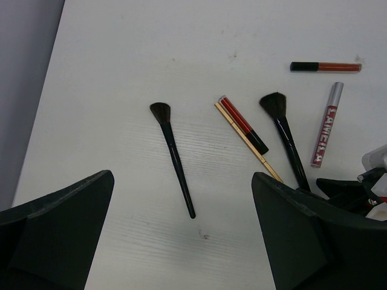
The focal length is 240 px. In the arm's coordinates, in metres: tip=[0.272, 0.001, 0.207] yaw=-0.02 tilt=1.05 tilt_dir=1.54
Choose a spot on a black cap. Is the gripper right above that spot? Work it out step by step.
Black cap: at (304, 66)
Where the gripper would land: (186, 182)
Offset right in the picture ≈ 0.175 m
Offset up in the picture ≈ 0.171 m
Picture right, in the arm's axes = (cos(yaw), sin(yaw)) = (cos(-0.02), sin(-0.02)) = (1.000, -0.020)
Picture up, in the arm's axes = (-sin(yaw), cos(yaw)) = (0.020, 1.000)
Move = offset right × picture right + offset up × picture up = 0.175 × (1.000, -0.020) + 0.171 × (0.020, 1.000) = (0.178, 0.168) m
Target = tip + move = (0.272, 0.001) + (0.178, 0.168) = (0.450, 0.169) m
Length of the move = √(0.178² + 0.168²) = 0.245 m
Lined up (within 0.02 m)? 0.245 ≥ 0.02, so no
